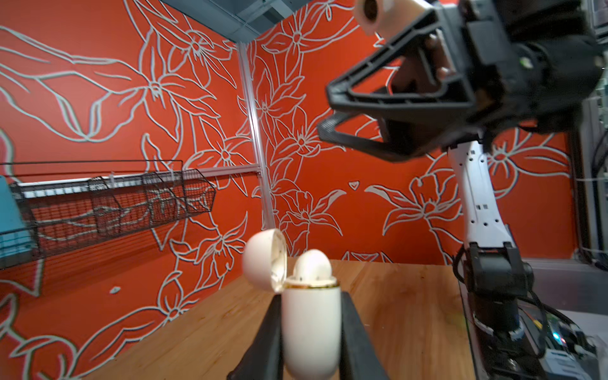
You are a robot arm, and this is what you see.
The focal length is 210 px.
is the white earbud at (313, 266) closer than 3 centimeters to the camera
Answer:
No
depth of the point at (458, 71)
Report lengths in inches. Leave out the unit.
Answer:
4.7
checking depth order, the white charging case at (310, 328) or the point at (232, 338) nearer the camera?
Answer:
white charging case at (310, 328)
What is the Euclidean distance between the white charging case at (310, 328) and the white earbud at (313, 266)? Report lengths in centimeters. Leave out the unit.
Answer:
1.8
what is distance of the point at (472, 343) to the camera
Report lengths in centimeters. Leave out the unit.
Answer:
36.9
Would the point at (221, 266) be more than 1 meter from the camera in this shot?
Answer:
No
